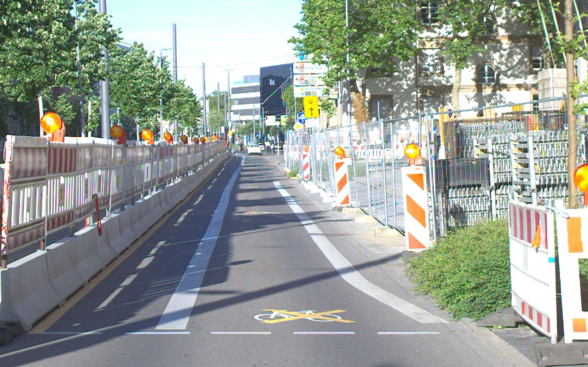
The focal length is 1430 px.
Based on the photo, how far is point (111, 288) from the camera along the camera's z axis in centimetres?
1555

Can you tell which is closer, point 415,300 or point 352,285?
point 415,300

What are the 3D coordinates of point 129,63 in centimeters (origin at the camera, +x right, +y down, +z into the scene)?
(-645, -470, 5578)

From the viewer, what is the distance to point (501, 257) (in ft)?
44.4

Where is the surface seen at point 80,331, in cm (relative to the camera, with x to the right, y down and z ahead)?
(-178, 123, 1189)

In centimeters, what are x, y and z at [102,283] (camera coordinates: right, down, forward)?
(-215, 112, 1604)

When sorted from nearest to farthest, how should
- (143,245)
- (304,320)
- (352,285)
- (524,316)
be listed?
(524,316) < (304,320) < (352,285) < (143,245)

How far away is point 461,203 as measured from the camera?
72.1ft

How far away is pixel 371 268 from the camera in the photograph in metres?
18.4

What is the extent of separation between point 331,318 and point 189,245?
9.61m

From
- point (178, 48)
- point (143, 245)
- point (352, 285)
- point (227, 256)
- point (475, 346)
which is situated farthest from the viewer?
point (178, 48)

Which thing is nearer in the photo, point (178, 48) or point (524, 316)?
point (524, 316)

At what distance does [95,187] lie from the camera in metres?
16.8

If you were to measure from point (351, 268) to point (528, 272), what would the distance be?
7118 mm

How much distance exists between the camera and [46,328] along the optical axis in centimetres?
1201

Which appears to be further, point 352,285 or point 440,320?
point 352,285

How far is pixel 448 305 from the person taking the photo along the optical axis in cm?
1353

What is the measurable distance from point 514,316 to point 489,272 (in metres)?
1.21

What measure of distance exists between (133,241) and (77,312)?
25.0ft

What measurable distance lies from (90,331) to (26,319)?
565 mm

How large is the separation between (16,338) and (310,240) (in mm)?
13014

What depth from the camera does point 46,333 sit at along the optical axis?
11797 mm

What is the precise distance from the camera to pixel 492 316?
1235cm
